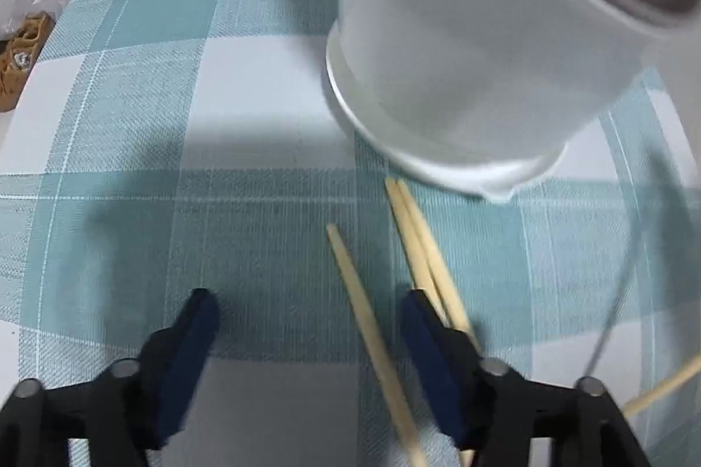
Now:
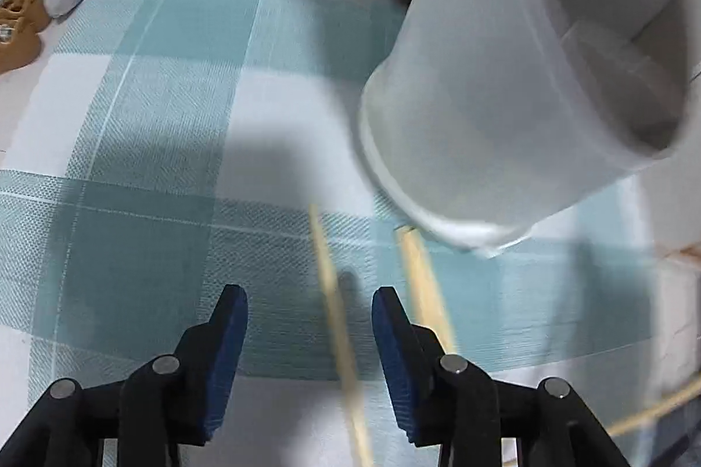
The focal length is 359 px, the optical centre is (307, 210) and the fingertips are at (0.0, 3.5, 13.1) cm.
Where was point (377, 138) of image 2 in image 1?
[343, 81]
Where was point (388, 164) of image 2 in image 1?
[358, 107]
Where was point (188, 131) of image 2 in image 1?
[154, 109]
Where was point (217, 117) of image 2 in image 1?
[182, 90]
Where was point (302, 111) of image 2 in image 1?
[270, 70]
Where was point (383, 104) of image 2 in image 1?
[343, 43]
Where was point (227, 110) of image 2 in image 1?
[192, 82]
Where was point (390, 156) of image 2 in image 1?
[362, 97]
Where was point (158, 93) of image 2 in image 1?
[126, 79]
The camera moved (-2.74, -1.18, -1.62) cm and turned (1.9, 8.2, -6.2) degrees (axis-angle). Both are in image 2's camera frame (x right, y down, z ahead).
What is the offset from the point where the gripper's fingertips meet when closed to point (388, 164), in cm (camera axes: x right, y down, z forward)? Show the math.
Match in image 1: (358, 107)
Lens distortion: small
Corrected for the turn = (358, 107) rotated by (-1.9, -8.2, 6.2) degrees = (316, 124)
Parallax in x = 316 - 388 = -72 px
Pixels from centre = 316 - 307 = 9 px
Depth = (focal length * move right - pixels from centre * move ahead) / parallax = (359 * (-2.74) - 9 * (-1.62)) / (-72) = (-983.66 - (-14.58)) / (-72) = -969.08 / (-72) = 13.5 cm
Right of the camera = (x - centre x) * depth / focal length = (388 - 307) * 13.5 / 359 = 3.0 cm
Down from the camera = (y - centre y) * depth / focal length = (164 - 210) * 13.5 / 359 = -1.7 cm
Offset = (right, down, depth) - fingertips = (3.0, -1.7, 13.5) - (0.0, 3.5, 13.1) = (3.0, -5.2, 0.4) cm
Between the fingers? no
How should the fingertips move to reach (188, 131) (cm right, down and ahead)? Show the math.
Match in image 1: (154, 109)
Lens distortion: too large to triangulate
Depth: about 14.2 cm
Right of the camera: about -5.0 cm
Down from the camera: about -3.3 cm
Offset = (right, down, depth) - fingertips = (-5.0, -3.3, 14.2) - (0.0, 3.5, 13.1) = (-5.0, -6.8, 1.1) cm
Between the fingers? no
